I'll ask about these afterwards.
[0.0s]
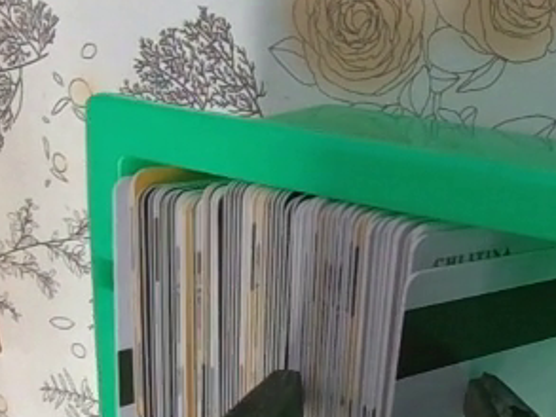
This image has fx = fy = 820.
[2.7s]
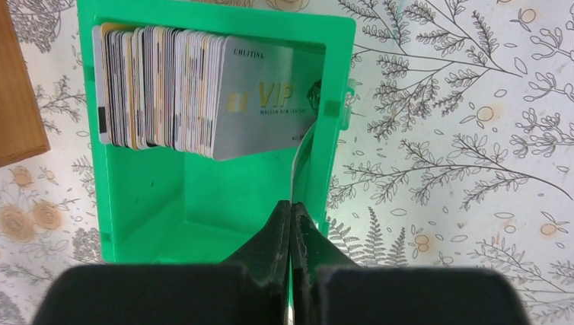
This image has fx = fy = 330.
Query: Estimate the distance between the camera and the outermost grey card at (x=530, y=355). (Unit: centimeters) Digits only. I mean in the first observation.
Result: 15
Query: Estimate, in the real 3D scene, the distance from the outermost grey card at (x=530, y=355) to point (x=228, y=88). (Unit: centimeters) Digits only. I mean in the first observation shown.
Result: 12
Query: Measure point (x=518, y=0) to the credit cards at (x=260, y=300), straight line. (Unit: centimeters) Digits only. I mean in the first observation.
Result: 10
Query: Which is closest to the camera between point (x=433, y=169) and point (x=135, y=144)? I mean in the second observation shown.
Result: point (x=135, y=144)
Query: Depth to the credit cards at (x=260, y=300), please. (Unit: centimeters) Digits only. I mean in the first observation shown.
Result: 15
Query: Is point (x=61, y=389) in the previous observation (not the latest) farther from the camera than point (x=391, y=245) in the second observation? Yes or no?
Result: Yes
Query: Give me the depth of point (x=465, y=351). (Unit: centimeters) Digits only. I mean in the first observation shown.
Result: 14
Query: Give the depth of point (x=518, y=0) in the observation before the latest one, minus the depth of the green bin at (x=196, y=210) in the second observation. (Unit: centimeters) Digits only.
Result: -6
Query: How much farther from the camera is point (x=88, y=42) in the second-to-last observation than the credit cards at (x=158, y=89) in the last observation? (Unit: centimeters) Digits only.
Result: 11
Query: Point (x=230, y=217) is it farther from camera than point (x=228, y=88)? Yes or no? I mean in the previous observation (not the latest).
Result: No
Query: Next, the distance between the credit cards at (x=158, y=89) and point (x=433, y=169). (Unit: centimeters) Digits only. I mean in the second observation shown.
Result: 17
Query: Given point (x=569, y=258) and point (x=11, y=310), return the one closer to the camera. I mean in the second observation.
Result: point (x=569, y=258)
